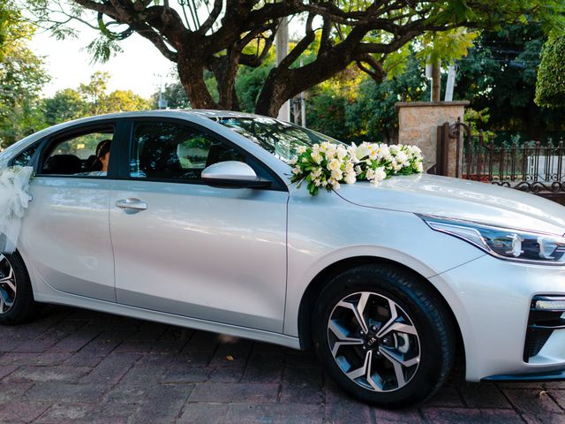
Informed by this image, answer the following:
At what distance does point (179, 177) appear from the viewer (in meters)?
3.32

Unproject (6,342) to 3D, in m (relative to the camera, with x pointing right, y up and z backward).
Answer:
(-1.99, -0.94, -3.77)

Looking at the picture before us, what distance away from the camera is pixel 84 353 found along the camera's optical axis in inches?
139

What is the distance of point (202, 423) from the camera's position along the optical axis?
2605mm

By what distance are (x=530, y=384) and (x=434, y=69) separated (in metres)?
7.62

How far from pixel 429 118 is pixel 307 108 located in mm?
29203

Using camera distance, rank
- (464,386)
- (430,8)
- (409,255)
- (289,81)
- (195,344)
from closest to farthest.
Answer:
(409,255) < (464,386) < (195,344) < (430,8) < (289,81)

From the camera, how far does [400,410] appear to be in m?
2.66

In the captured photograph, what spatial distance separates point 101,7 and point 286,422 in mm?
5994

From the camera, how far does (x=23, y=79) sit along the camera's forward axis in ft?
61.3

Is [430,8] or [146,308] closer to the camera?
[146,308]

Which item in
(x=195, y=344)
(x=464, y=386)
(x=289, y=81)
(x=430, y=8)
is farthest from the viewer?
(x=289, y=81)

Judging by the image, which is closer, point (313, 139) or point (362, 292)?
point (362, 292)

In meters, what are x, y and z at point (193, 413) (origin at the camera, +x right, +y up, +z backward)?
(-0.46, -1.04, -2.70)

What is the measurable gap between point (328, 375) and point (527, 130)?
29511mm

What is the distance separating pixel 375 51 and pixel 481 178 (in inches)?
91.6

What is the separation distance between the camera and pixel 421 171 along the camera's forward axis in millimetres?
3684

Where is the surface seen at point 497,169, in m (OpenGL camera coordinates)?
(3.04, 0.61, -7.39)

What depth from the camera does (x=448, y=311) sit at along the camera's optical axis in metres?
2.51

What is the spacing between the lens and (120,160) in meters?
3.55

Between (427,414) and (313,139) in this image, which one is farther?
(313,139)

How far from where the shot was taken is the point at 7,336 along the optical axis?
3883 mm

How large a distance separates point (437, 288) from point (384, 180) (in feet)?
2.65
